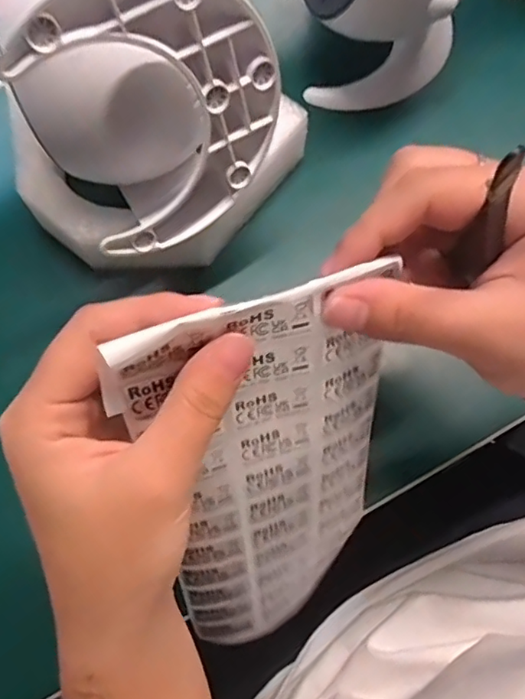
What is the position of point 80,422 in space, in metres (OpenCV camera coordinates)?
(-0.059, 0.024, 0.182)

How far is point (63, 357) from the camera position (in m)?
0.18

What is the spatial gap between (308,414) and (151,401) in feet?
0.21

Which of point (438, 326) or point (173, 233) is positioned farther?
point (173, 233)

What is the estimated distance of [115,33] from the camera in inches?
8.71

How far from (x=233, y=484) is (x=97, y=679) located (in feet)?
0.28

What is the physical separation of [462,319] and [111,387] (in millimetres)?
115

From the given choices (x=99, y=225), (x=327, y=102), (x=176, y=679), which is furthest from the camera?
(x=327, y=102)

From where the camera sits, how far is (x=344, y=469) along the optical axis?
25.5 cm

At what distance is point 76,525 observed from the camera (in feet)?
0.59

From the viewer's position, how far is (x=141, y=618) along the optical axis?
185 millimetres

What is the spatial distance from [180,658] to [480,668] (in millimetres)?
148

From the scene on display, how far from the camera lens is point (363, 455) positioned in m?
0.26

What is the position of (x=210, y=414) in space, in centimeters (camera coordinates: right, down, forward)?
(-1.7, 2.1, 17.8)

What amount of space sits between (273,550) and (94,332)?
0.473 feet

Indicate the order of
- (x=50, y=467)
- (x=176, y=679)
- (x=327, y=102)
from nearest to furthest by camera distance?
(x=50, y=467) → (x=176, y=679) → (x=327, y=102)

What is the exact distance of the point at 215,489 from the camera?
22.3 cm

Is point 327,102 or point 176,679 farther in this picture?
point 327,102

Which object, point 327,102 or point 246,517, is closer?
point 246,517

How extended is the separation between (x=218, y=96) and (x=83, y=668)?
0.23 meters

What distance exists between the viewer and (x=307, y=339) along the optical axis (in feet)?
0.64

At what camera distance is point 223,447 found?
0.21m

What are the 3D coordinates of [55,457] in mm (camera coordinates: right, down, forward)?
(-65, 35, 175)
